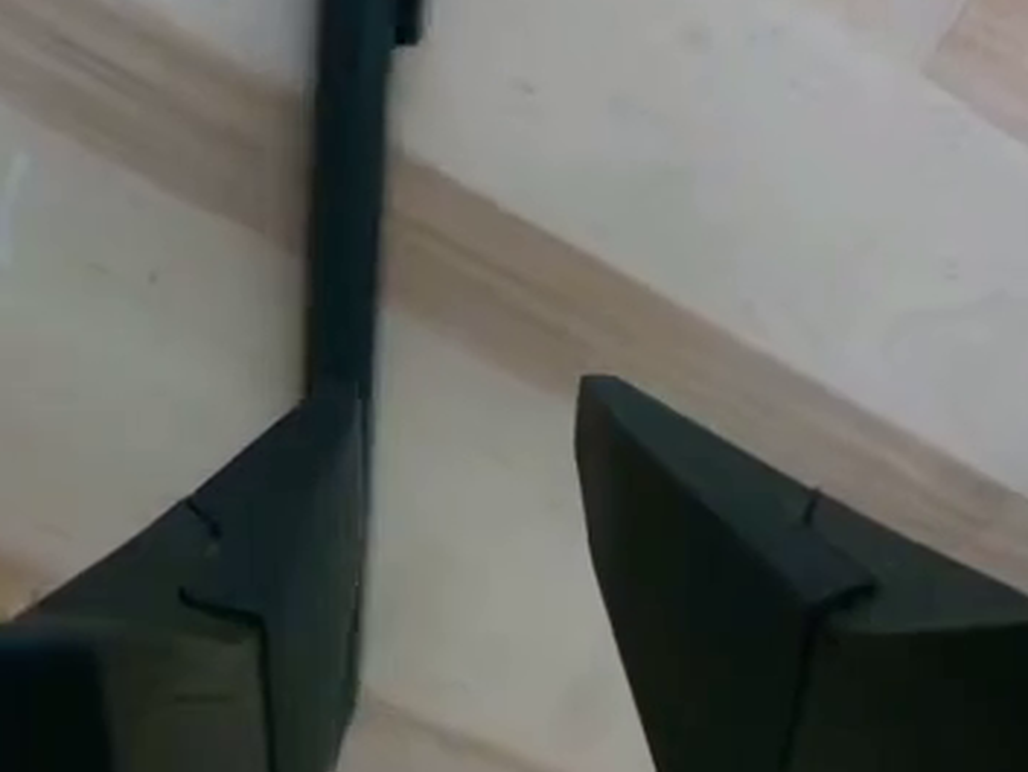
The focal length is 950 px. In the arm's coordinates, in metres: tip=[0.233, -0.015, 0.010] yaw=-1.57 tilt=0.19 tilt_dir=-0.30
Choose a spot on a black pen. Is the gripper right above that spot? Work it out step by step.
Black pen: pixel (339, 342)
Where the gripper would land: (464, 371)
Offset right in the image ≈ -0.017 m
Offset up in the image ≈ 0.005 m
Image right, in the arm's axes = (cos(yaw), sin(yaw)) = (cos(-1.57), sin(-1.57)) = (0.001, -1.000)
Image up, in the arm's axes = (-sin(yaw), cos(yaw)) = (1.000, 0.001)
Move = offset right * image right + offset up * image up = -0.017 * (0.001, -1.000) + 0.005 * (1.000, 0.001) = (0.005, 0.017) m
New position = tip + move = (0.233, -0.015) + (0.005, 0.017) = (0.238, 0.002) m
Distance to move = sqrt(0.005^2 + 0.017^2) = 0.018 m
Lined up (within 0.02 m)? 0.018 < 0.02, so yes
